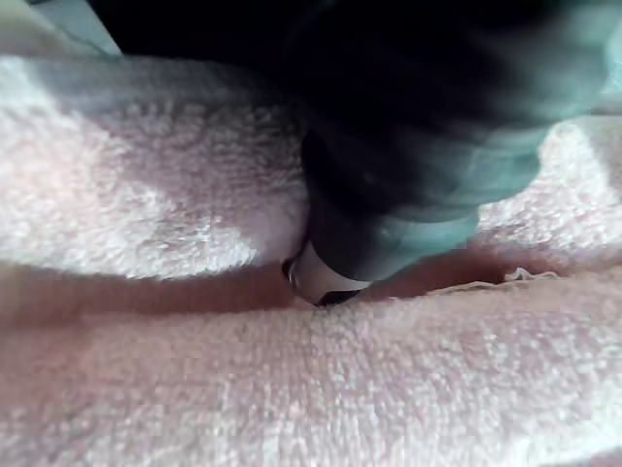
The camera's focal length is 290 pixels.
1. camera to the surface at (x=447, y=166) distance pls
About 6.8 centimetres.
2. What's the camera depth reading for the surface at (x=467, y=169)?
Estimated at 6.6 centimetres.
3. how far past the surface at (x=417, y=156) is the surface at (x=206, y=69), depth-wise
The gap is 2.1 centimetres.
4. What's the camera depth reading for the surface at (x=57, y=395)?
9.2 centimetres.
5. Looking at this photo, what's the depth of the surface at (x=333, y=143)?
About 7.6 centimetres.
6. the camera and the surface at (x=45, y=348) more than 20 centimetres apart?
no
